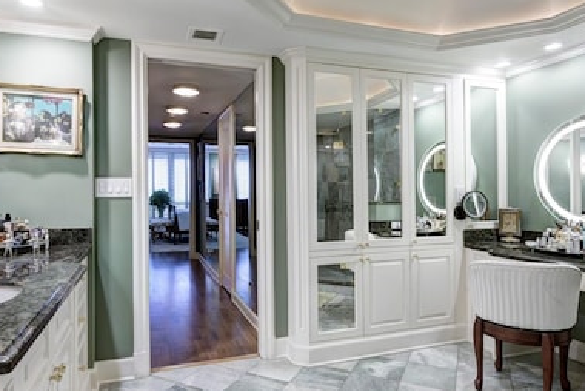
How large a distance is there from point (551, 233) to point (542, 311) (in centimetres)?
101

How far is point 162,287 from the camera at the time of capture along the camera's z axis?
5.25m

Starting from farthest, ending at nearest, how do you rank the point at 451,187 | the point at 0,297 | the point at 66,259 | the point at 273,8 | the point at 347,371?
the point at 451,187, the point at 347,371, the point at 273,8, the point at 66,259, the point at 0,297

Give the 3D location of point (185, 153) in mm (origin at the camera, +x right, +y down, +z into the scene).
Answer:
(-3067, -1193, 11191)

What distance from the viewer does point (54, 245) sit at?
94.2 inches

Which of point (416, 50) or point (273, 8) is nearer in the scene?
point (273, 8)

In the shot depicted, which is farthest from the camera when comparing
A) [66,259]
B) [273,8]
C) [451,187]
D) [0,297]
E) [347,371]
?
[451,187]

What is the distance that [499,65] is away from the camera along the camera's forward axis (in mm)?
3452

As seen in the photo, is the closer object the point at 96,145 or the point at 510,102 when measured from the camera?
the point at 96,145

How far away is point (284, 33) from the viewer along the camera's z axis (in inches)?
104

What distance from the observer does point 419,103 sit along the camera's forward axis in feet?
11.0

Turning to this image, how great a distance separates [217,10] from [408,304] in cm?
253

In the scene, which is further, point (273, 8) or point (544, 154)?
point (544, 154)

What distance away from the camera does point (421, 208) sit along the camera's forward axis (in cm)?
333

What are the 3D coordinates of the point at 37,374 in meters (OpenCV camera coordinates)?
(-0.74, 0.52, 1.11)

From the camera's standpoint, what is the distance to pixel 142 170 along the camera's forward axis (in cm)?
271

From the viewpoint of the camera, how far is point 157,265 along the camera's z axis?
6862 mm

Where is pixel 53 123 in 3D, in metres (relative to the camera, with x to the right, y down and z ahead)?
(-1.49, -0.44, 2.41)

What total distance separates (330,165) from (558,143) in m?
1.78

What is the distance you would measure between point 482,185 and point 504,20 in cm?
131

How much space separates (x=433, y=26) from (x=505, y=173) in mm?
1451

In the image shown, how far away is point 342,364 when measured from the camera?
9.62 ft

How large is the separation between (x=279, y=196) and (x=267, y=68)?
97 cm
